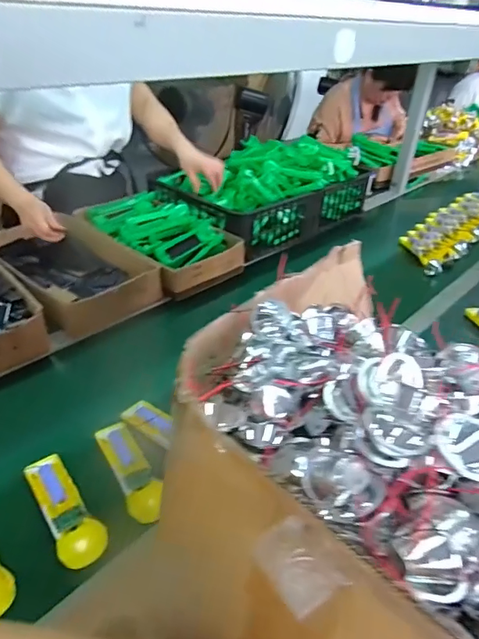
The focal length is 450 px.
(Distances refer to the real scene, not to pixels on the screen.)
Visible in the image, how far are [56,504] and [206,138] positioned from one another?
1.50 metres

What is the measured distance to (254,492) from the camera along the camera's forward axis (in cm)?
30.0

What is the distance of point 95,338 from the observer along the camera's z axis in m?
0.90

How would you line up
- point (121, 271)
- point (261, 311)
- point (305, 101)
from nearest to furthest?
point (261, 311), point (121, 271), point (305, 101)

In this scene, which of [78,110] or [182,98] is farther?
[182,98]

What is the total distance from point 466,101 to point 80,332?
7.404 ft

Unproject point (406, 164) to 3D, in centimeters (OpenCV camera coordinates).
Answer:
(55.5, -51.2, 150.0)

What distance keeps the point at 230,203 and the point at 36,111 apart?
493mm

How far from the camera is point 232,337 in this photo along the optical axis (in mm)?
500

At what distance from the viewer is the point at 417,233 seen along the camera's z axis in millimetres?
1251

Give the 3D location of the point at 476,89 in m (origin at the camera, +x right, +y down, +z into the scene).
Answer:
(1.146, -1.109, 2.184)

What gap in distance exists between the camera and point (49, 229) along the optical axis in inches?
38.90

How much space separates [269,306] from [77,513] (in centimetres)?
34.5

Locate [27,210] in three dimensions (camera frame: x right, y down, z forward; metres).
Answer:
(-0.457, -0.235, 0.972)

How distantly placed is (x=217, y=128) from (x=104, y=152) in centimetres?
71.6

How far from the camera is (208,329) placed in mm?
459

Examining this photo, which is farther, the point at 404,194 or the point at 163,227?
the point at 404,194

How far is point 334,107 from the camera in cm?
189.5

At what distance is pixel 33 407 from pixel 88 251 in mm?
443

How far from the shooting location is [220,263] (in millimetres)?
986

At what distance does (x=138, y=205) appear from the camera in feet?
3.78

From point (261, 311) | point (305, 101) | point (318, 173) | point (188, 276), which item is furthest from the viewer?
point (305, 101)
